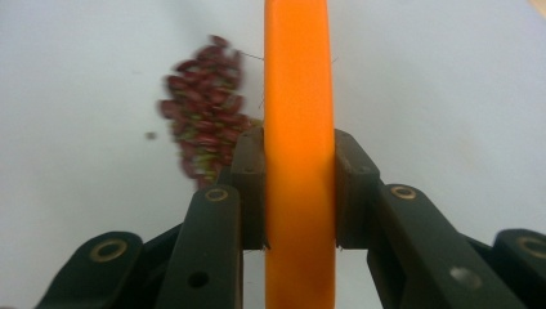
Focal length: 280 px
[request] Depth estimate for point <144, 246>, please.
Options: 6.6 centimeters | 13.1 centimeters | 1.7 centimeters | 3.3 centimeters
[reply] 6.6 centimeters
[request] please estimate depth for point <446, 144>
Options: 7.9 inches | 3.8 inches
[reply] 7.9 inches
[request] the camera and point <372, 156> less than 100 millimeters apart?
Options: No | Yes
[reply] No
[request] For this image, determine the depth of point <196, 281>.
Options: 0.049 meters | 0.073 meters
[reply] 0.049 meters
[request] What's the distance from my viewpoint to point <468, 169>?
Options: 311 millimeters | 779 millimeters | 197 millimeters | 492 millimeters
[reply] 197 millimeters
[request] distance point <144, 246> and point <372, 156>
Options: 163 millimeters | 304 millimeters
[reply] 163 millimeters
